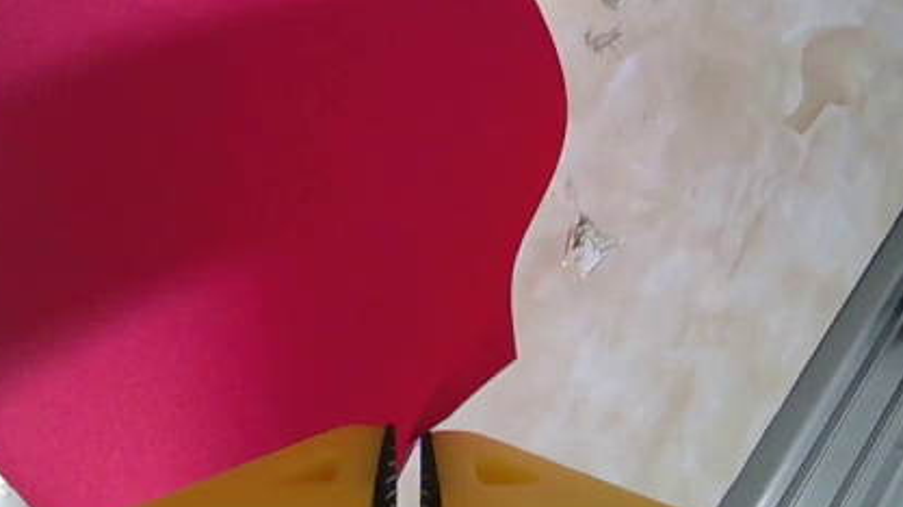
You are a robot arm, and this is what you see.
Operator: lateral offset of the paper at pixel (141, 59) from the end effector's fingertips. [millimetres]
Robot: 39 mm left
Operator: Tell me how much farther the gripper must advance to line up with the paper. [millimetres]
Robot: around 49 mm
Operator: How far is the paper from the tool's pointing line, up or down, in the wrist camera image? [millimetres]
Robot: 30 mm up
